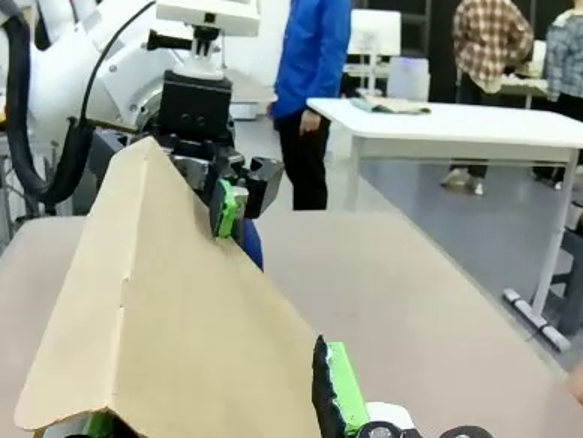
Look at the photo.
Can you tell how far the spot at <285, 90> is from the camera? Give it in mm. 2309 mm
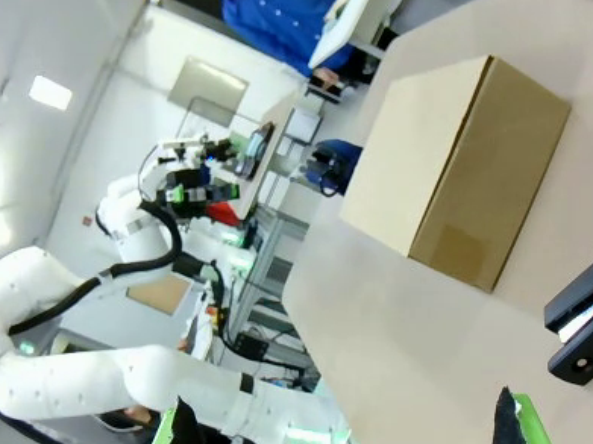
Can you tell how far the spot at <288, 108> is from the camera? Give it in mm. 2378 mm
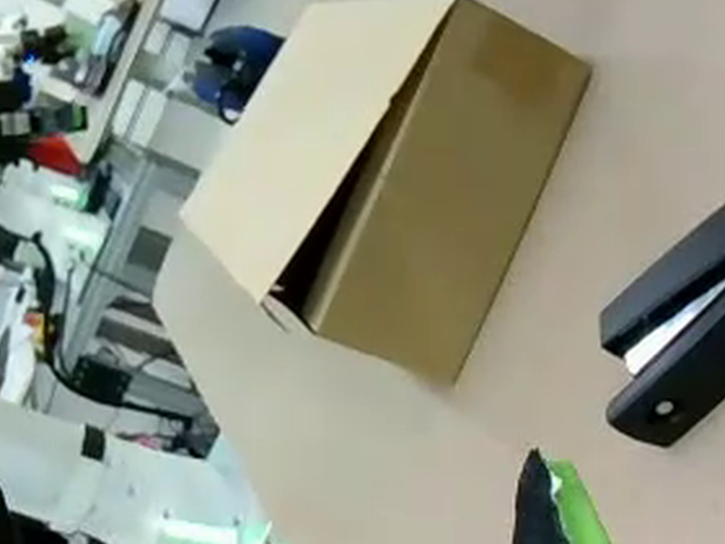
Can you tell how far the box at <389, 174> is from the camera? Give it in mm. 448 mm
